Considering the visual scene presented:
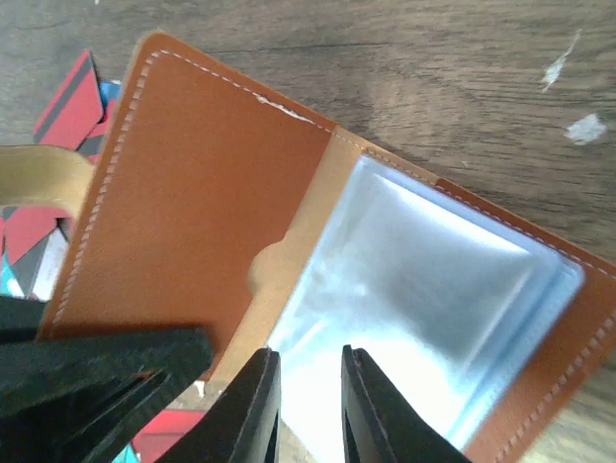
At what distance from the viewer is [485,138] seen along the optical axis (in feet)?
0.366

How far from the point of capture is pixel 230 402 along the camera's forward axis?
0.217 feet

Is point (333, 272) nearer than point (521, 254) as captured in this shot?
No

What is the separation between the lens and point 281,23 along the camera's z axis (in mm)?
153

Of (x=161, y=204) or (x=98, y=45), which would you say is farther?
(x=98, y=45)

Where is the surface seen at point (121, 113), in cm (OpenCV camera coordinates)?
(-4.4, -2.8, 9.0)

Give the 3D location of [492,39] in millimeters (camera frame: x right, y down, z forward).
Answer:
(53, -55, 111)

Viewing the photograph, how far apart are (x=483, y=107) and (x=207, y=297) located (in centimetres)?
10.3

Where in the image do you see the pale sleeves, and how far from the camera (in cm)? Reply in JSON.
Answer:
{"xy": [413, 312], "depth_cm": 11.8}

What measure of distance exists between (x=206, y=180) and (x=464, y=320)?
83 mm

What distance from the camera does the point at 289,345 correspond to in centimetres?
14.4

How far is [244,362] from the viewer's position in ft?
0.492

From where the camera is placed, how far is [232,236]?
12.0 centimetres

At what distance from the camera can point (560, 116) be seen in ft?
0.333

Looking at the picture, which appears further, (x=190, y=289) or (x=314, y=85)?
(x=314, y=85)

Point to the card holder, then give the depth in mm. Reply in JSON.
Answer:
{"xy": [187, 223], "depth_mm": 110}

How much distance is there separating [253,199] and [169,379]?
0.216 feet

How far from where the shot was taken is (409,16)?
124 millimetres

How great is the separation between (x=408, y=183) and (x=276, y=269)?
0.053 metres
